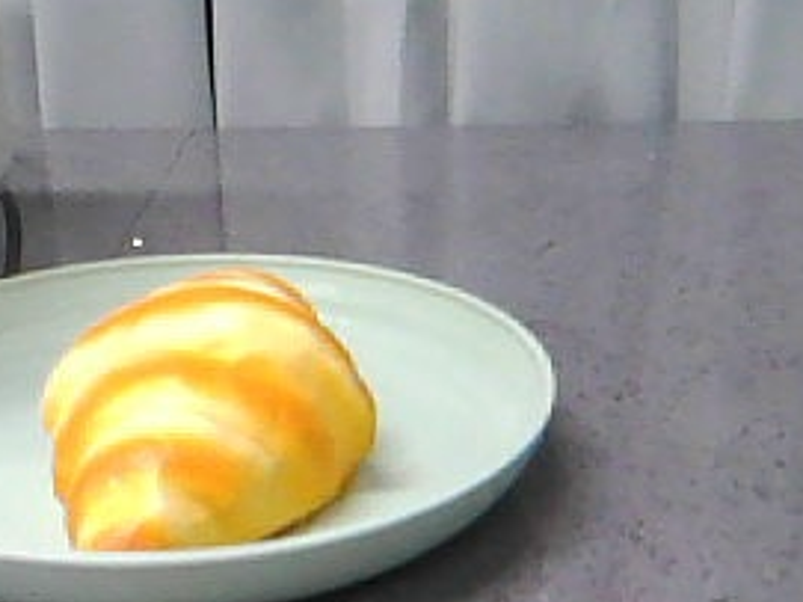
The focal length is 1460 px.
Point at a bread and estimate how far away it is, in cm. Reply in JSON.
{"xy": [208, 413], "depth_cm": 33.1}
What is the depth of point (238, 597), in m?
0.307
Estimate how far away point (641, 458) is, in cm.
39.2
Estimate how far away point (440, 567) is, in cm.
34.1
